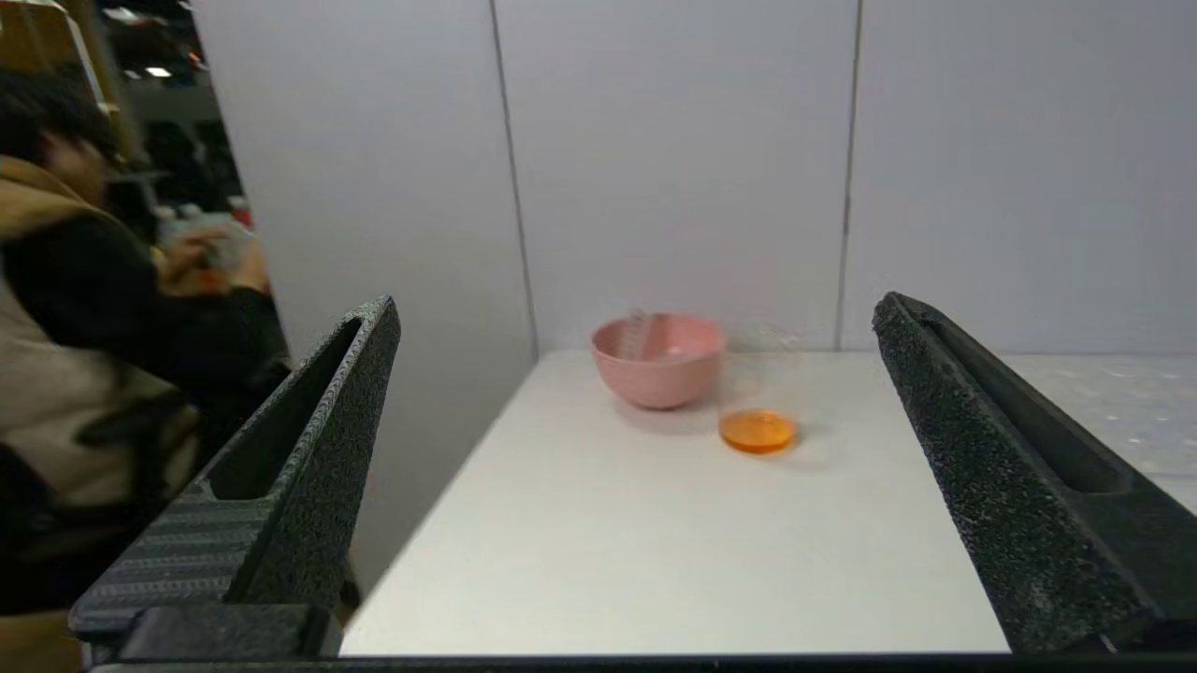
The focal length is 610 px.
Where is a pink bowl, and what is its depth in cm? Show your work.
Position in the image: (658, 384)
Edges: (596, 361), (720, 361)
Apparent size = 720 − 596 = 124 px
Real size ≈ 12.9 cm
Distance from the camera = focal length × real size ÷ apparent size = 610 × 12.9 ÷ 124 = 63.5 cm
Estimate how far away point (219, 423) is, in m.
1.052
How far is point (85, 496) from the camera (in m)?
0.890
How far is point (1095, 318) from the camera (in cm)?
69.0
